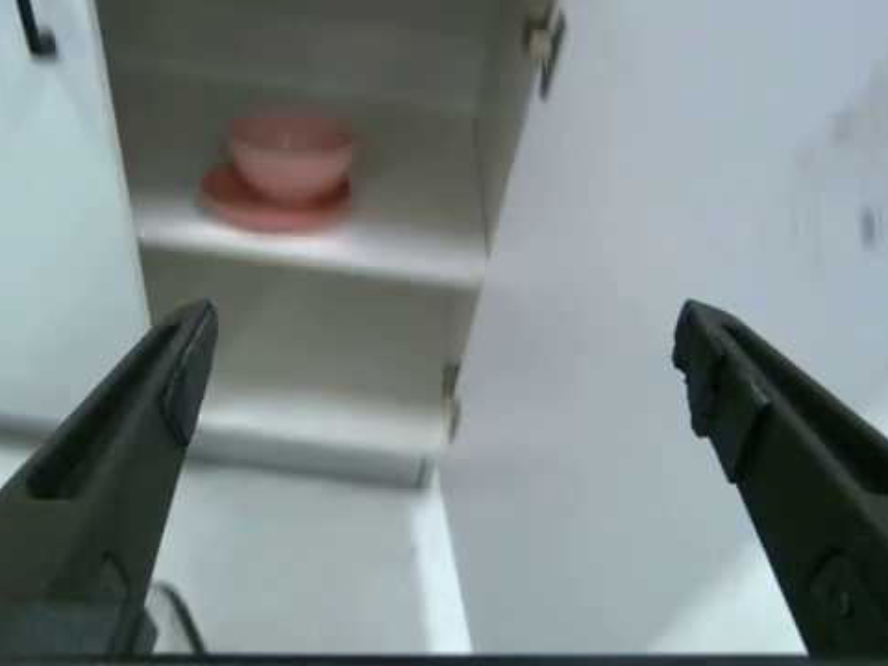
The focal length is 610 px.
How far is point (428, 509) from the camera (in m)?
0.86
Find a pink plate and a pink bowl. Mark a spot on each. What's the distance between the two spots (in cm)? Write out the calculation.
Pink plate: pixel (232, 197), depth ≈ 65.0 cm
Pink bowl: pixel (296, 172), depth ≈ 62.8 cm
Difference across the image ≈ 7.6 cm
Depth difference = 65.0 - 62.8 = 2.2 cm
Distance = sqrt(difference across the image^2 + depth difference^2) = sqrt(7.6^2 + 2.2^2) = 7.9 cm
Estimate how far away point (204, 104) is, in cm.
83.3
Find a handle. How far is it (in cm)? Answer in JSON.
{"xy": [43, 43], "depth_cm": 47.5}
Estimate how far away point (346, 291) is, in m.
0.97
